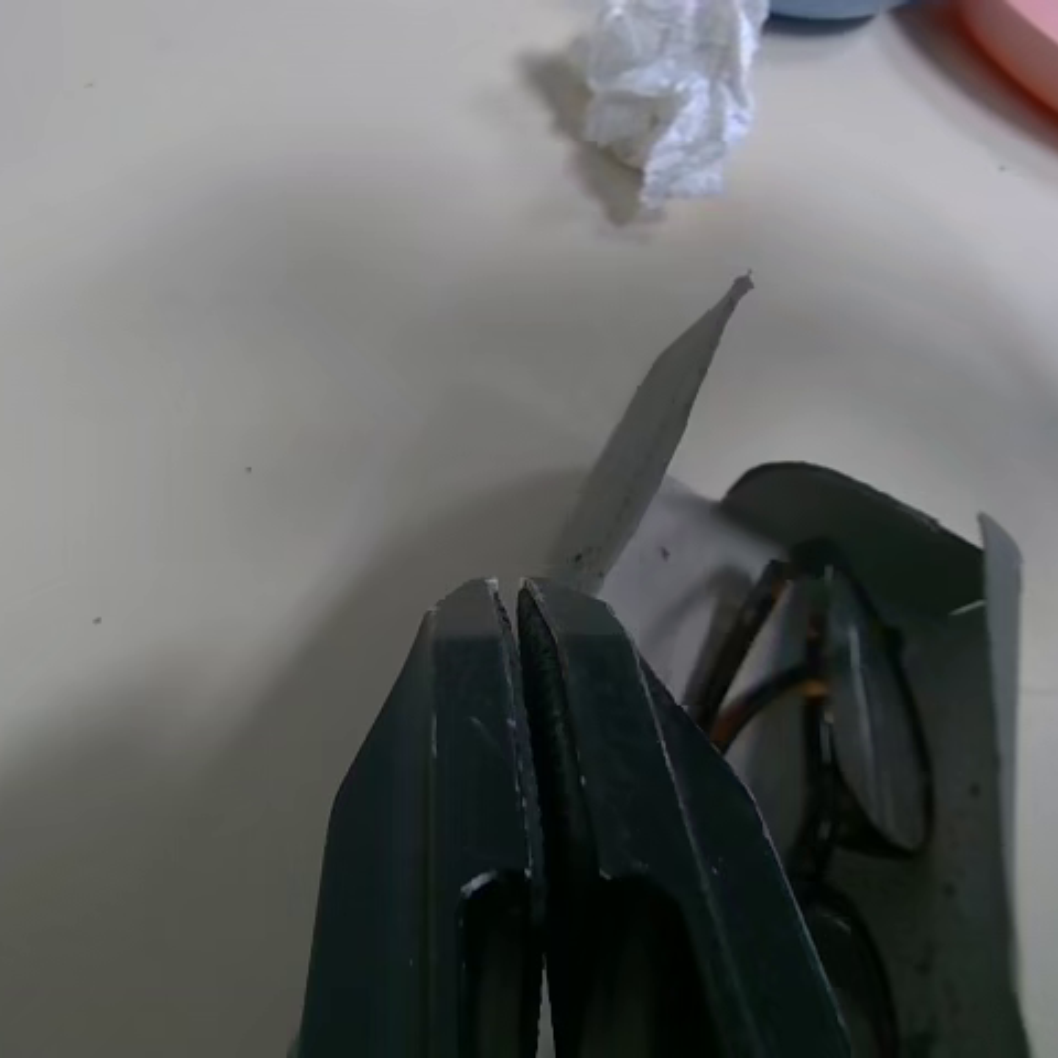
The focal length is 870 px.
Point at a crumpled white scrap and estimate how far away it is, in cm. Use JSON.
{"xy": [675, 91], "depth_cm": 23.0}
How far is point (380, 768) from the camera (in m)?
0.066
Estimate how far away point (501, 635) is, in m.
0.078
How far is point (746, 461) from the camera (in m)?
0.196
